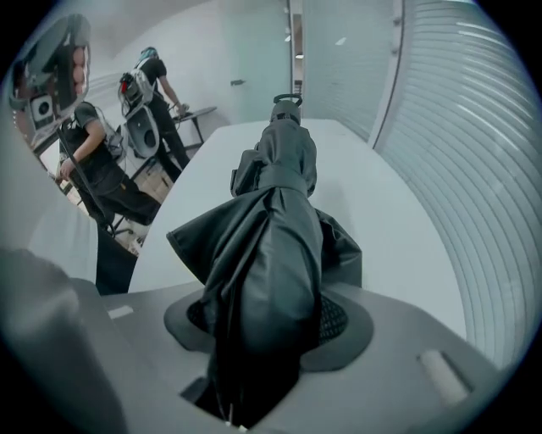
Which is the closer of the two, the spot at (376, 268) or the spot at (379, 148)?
The spot at (376, 268).
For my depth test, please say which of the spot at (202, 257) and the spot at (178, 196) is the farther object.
The spot at (178, 196).
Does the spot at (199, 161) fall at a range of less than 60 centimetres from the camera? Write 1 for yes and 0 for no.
1
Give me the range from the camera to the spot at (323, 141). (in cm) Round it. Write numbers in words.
Thirty-six centimetres.
